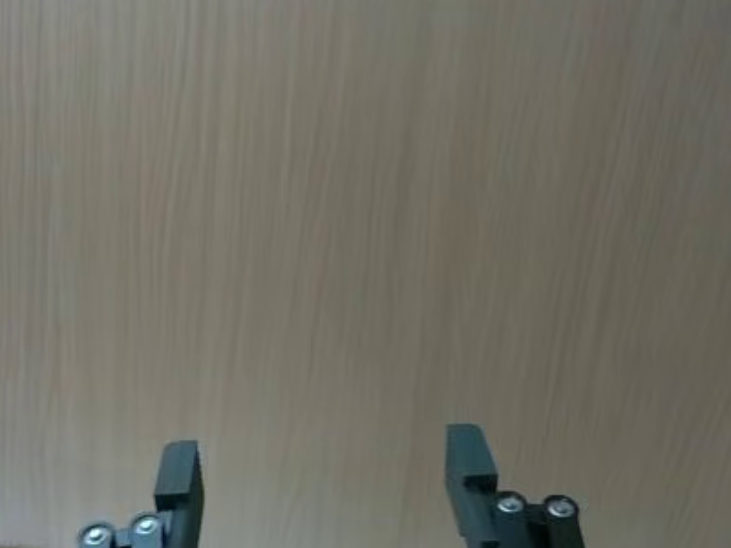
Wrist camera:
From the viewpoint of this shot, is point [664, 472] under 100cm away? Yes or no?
Yes.

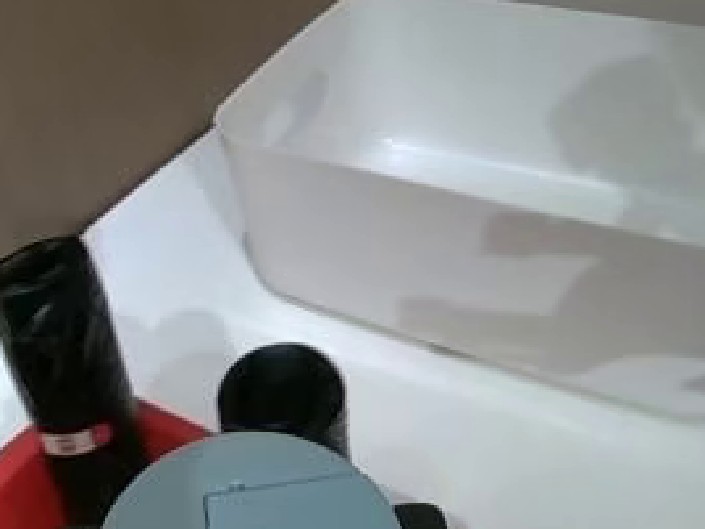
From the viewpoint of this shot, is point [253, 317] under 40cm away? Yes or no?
No.

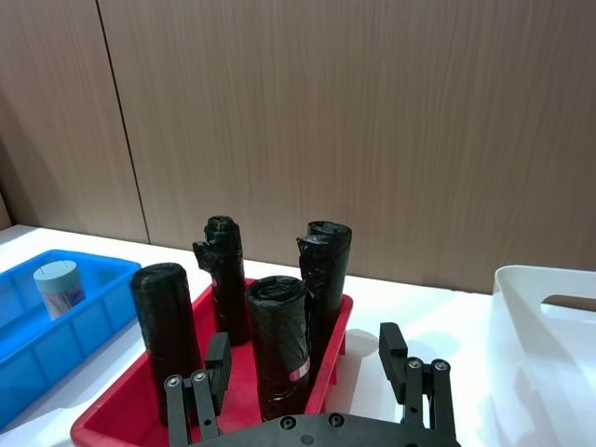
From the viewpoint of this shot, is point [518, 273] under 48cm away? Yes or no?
Yes.

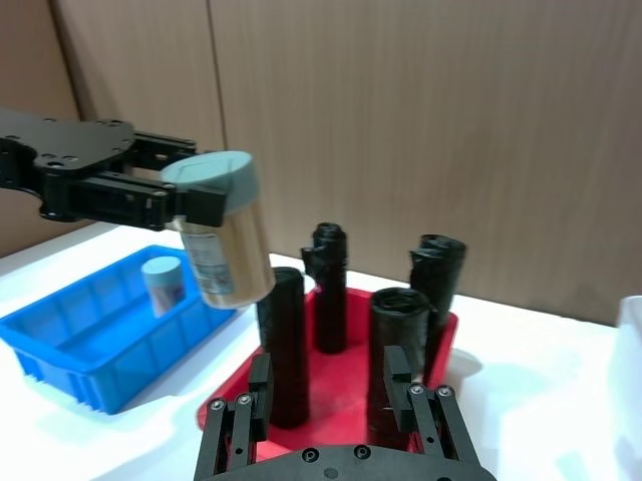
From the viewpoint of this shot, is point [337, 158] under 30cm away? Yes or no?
No.

